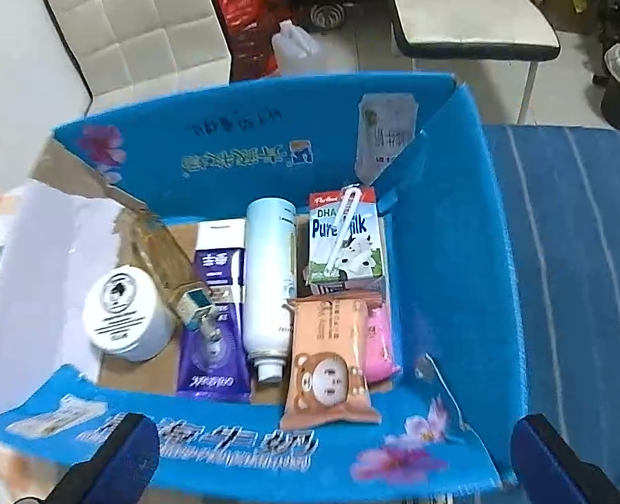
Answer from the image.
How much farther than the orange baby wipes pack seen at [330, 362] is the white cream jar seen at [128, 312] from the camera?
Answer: 0.048 metres
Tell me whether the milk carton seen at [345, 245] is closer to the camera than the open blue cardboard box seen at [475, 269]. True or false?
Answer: false
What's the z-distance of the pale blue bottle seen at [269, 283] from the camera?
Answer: 0.328 metres
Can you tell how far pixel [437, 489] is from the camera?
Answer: 0.170 metres
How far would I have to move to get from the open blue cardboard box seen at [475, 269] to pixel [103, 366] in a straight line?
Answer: 0.325 metres
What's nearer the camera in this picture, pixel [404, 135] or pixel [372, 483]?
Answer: pixel [372, 483]
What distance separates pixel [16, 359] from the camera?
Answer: 0.285 metres
